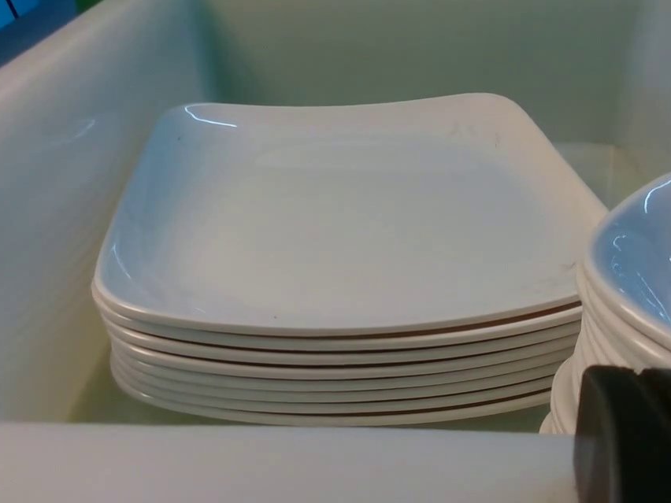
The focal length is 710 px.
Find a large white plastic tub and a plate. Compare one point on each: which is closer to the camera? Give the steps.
Large white plastic tub: at (665, 75), depth: about 47.6 cm
Plate: at (346, 220), depth: about 37.6 cm
Compare the depths: 37.6 < 47.6
Closer to the camera: plate
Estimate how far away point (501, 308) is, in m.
0.285
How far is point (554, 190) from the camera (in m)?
0.377
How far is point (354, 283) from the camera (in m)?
0.324
